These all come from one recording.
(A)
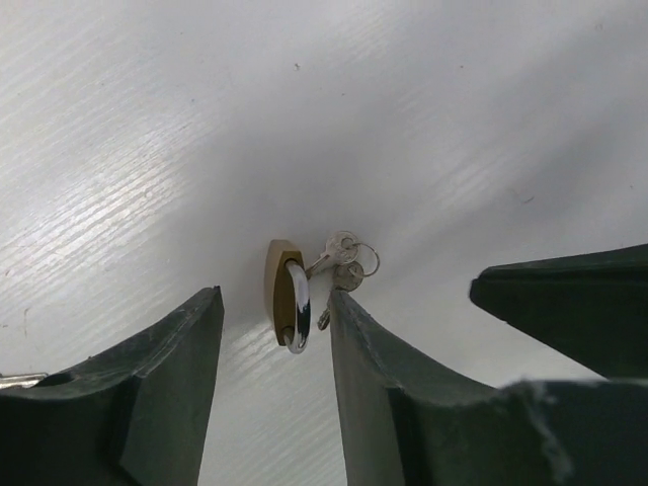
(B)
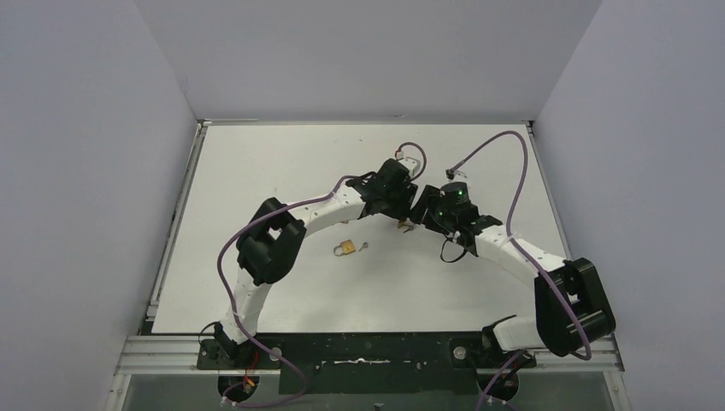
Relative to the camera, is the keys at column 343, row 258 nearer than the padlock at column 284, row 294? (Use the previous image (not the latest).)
no
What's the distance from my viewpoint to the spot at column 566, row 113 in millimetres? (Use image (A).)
Depth: 209 mm.
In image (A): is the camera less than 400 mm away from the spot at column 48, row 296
yes
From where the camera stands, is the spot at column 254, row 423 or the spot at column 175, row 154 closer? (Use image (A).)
It's the spot at column 175, row 154.
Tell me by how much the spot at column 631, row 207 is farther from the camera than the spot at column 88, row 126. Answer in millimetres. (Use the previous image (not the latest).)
The spot at column 631, row 207 sits 69 mm further back.
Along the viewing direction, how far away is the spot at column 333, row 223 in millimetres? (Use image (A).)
Roughly 189 mm.
